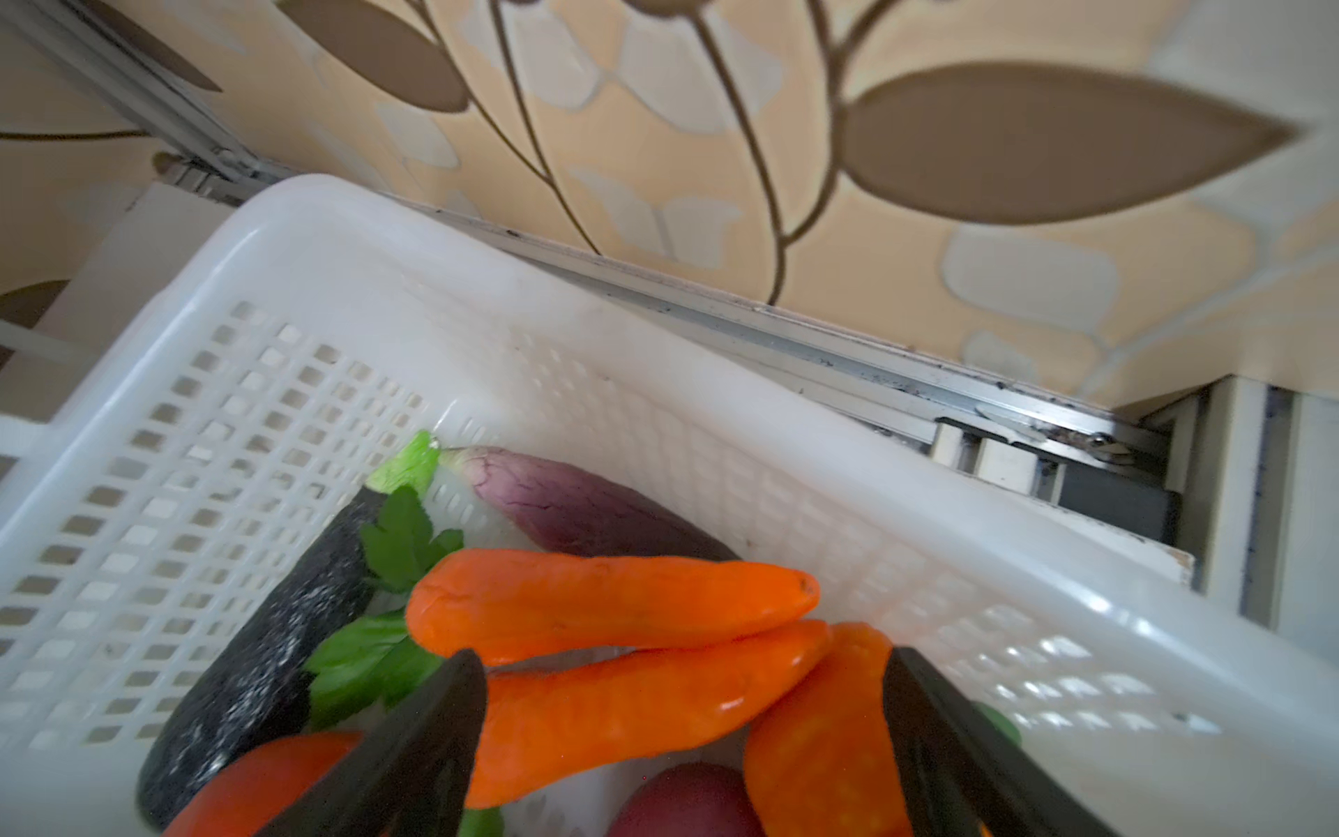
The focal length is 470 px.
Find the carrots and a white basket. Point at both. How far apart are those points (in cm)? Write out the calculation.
Carrots: at (616, 602), depth ≈ 12.5 cm
White basket: at (434, 239), depth ≈ 13.9 cm
Offset across the image ≈ 11.0 cm
Depth offset = 13.9 - 12.5 = 1.4 cm
Total distance = sqrt(offset across the image^2 + depth offset^2) = sqrt(11.0^2 + 1.4^2) = 11.1 cm
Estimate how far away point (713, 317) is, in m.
0.286
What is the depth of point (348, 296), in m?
0.186
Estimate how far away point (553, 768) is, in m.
0.138
